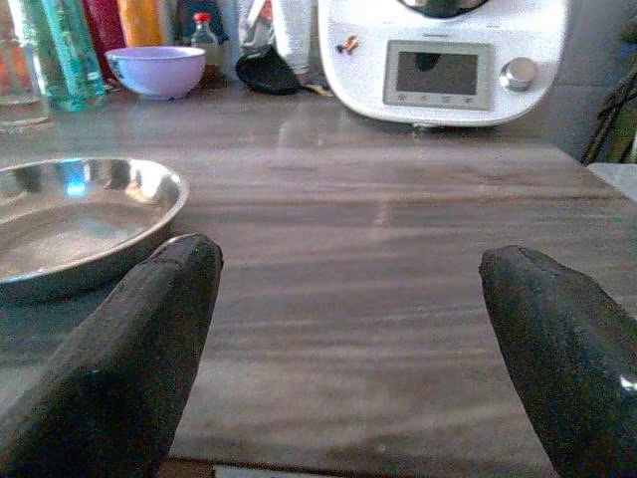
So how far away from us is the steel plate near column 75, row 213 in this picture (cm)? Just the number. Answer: 26.7
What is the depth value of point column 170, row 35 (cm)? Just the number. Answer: 69.3
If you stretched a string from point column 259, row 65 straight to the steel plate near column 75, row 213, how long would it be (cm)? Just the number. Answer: 46.5
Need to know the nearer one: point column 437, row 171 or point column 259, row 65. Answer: point column 437, row 171
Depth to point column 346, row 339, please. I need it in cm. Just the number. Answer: 18.0
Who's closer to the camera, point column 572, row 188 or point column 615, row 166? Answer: point column 572, row 188
